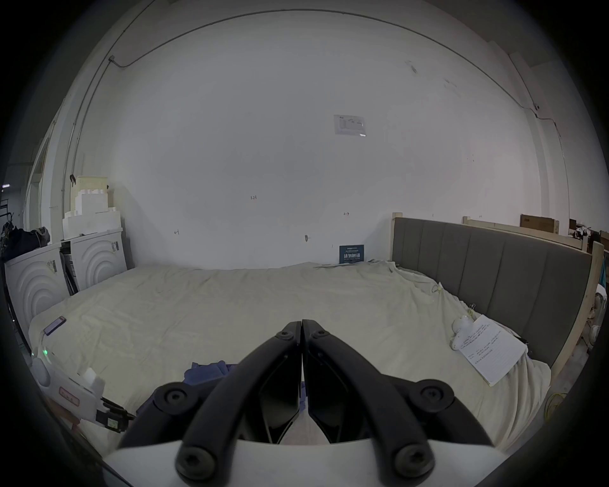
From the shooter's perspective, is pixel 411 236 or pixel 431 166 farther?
pixel 431 166

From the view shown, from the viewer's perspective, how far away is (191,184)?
3.609 ft

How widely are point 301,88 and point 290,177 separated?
28.40 inches

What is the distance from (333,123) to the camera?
107.0 cm

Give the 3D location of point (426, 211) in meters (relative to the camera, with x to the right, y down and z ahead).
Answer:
(0.969, -0.256, 1.207)

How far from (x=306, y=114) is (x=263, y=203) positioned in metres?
0.704

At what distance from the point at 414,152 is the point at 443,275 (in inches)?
40.45

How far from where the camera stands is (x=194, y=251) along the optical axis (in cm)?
118.9

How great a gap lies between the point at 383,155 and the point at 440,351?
4.047ft

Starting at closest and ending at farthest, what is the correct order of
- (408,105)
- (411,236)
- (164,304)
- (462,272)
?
(462,272) → (164,304) → (411,236) → (408,105)

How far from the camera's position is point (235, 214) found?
1.157 meters

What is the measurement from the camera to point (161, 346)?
0.365 meters

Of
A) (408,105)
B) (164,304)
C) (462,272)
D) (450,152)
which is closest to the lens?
(462,272)

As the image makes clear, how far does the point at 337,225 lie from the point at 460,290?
2.783ft

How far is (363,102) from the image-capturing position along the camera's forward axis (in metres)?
1.040

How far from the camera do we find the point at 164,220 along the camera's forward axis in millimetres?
1134

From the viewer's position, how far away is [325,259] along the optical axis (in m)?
1.237

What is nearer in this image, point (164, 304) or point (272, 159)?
point (164, 304)

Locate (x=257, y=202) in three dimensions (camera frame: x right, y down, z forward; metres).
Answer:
(-0.316, -0.275, 1.150)

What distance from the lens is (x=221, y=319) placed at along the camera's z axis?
1.808ft

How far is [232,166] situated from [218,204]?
28.0cm

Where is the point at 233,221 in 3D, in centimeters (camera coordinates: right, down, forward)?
(-48.5, -15.7, 116.4)
